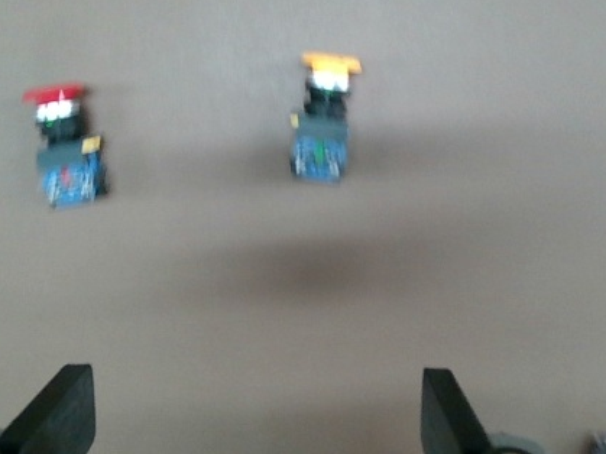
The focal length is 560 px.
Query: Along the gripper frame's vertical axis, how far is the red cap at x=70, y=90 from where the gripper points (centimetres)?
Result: Up by 9.4 centimetres
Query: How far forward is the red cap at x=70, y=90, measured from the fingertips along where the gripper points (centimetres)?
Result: 21.7 centimetres
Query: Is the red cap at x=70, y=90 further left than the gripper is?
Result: Yep
